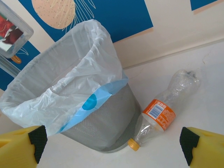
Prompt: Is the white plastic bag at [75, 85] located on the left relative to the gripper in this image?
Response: Yes.

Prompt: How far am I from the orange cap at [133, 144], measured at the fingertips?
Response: 10.6in.

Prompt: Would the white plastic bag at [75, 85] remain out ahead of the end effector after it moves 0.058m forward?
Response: Yes.

